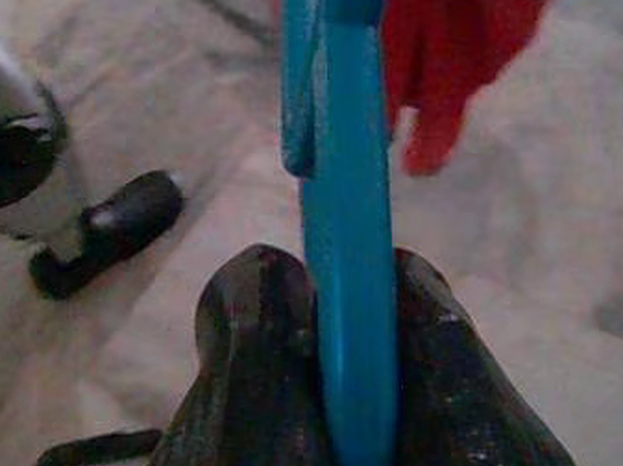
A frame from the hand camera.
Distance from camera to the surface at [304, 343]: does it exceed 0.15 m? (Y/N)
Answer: N
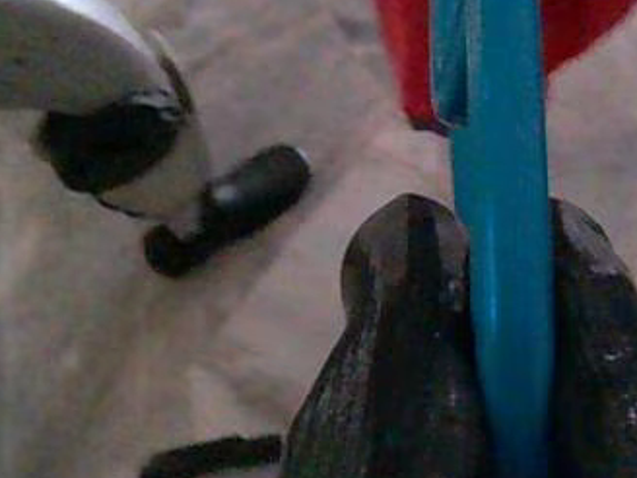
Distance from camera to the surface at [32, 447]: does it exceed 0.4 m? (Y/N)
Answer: Y
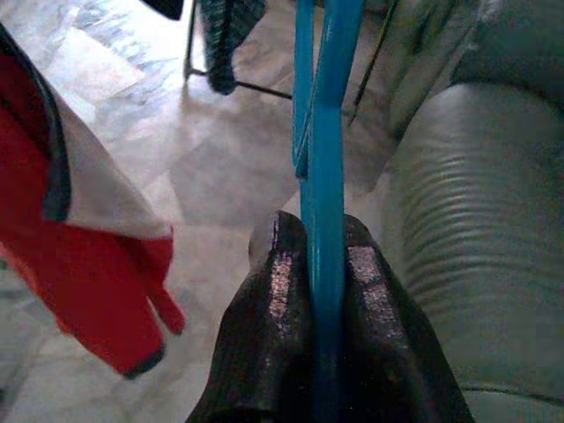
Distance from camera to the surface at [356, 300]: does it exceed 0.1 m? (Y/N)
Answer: N
